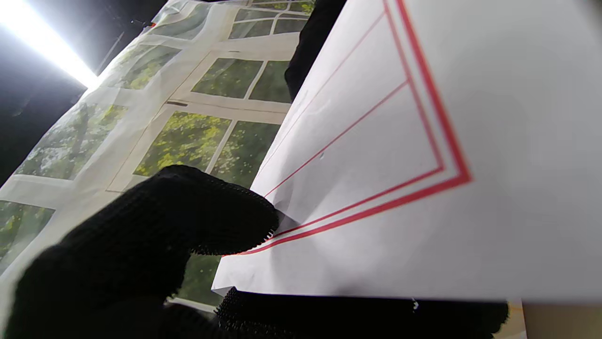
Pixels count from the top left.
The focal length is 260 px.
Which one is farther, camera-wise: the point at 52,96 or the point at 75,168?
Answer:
the point at 52,96
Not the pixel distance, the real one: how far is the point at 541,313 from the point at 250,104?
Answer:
67.5cm
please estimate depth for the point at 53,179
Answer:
61.7cm
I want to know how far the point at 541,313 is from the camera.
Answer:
34.7cm
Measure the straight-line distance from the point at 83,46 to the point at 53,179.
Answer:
218.5cm
